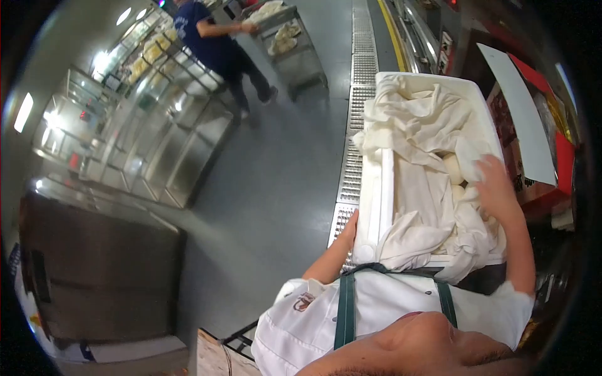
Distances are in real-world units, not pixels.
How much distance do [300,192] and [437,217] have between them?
113.1 centimetres

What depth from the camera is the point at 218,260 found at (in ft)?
5.46

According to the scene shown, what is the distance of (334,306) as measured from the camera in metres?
0.24

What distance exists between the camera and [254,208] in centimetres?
151.3

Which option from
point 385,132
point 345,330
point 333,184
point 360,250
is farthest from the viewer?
point 333,184

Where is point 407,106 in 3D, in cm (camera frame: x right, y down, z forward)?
(28.7, -21.7, 38.9)

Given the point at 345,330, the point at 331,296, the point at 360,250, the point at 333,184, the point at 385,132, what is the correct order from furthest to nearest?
the point at 333,184, the point at 360,250, the point at 385,132, the point at 331,296, the point at 345,330

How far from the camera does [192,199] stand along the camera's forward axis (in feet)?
5.53

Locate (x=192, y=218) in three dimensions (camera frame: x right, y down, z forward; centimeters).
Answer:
(-97.4, 25.4, 167.6)

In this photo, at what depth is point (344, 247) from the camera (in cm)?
51.1

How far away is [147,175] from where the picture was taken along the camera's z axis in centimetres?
164.3

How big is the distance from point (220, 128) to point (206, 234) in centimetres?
107.4

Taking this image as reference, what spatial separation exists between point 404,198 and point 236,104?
1836 mm

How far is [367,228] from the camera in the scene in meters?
0.53

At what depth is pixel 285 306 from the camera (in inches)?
10.30

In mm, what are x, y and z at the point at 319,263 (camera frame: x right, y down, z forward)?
(65, 178, 458)

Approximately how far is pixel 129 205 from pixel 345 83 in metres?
2.80

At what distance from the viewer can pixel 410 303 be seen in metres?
0.21

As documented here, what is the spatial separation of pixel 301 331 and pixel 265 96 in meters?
1.90

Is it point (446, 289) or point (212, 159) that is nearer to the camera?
point (446, 289)

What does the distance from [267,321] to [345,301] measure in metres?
0.12

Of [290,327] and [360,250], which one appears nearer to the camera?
[290,327]

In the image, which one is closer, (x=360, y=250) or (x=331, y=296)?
(x=331, y=296)
